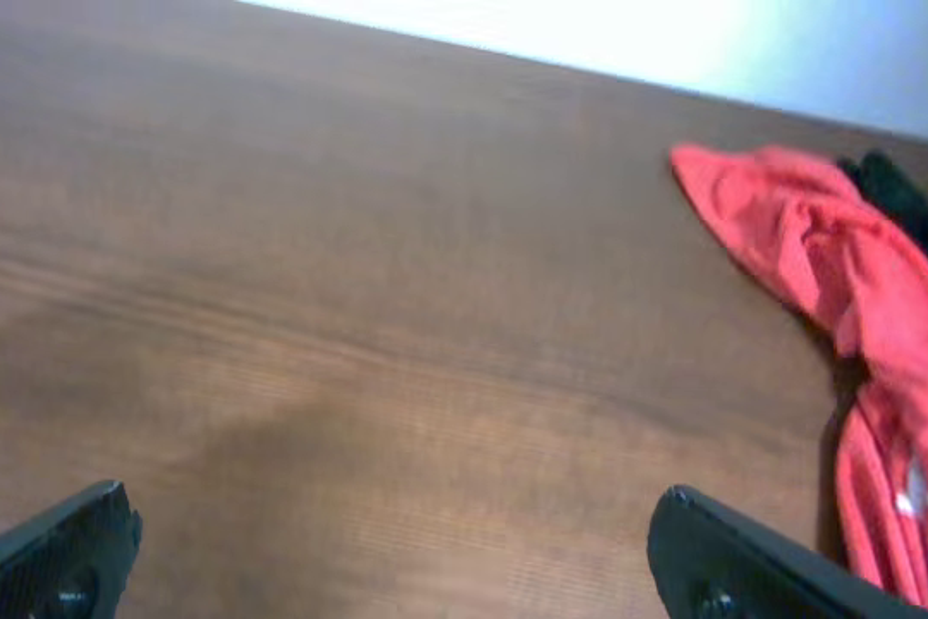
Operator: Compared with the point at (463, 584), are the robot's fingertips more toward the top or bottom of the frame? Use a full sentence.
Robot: The robot's fingertips are closer to the top edge than the point at (463, 584).
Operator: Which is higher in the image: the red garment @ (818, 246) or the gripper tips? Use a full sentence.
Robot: The red garment @ (818, 246) is higher in the image.
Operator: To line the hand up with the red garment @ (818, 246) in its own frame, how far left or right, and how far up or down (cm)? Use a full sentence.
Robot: In the gripper's frame, pointing the fingers straight at the red garment @ (818, 246) calls for a shift of 26.9 centimetres right and 3.9 centimetres down.
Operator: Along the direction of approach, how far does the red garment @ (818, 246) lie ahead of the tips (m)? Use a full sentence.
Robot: In the gripper's forward direction, the gap from the tips to the red garment @ (818, 246) measures 0.266 metres.
